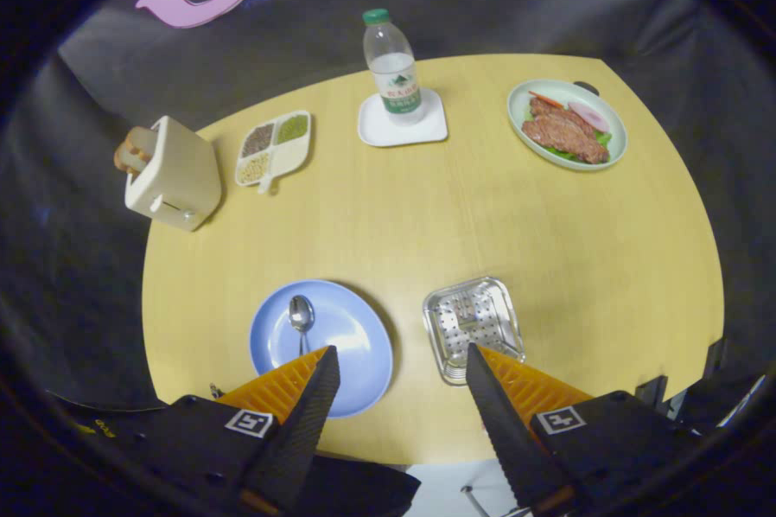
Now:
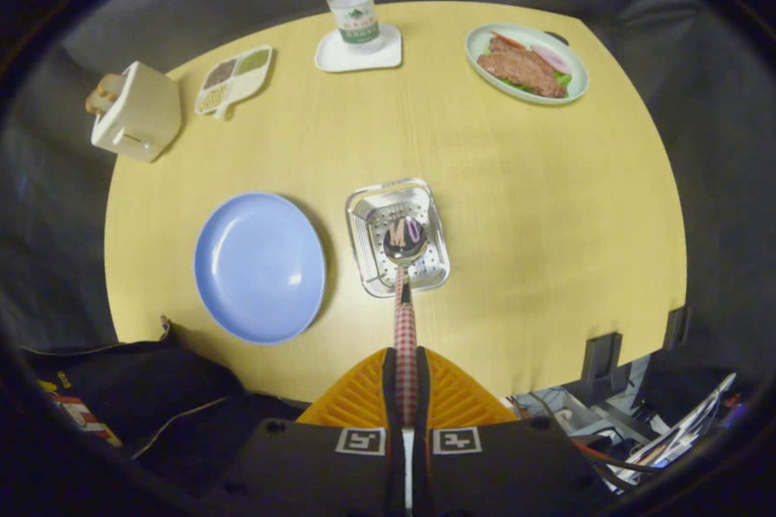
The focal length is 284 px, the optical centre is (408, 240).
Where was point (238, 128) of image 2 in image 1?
[285, 205]
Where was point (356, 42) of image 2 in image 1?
[399, 112]
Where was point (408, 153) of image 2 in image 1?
[466, 235]
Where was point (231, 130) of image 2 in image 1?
[277, 206]
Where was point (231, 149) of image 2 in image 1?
[280, 227]
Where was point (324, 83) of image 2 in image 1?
[371, 158]
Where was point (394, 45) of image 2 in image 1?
[436, 113]
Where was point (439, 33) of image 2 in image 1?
[476, 97]
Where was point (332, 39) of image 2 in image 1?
[372, 106]
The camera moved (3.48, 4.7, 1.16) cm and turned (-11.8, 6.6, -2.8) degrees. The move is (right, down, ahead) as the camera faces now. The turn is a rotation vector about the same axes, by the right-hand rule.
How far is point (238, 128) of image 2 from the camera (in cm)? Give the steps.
Match in image 1: (285, 205)
Lens distortion: too large to triangulate
Depth ≈ 35.8 cm
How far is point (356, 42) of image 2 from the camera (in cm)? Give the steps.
Match in image 1: (399, 112)
Lens distortion: too large to triangulate
Depth ≈ 32.2 cm
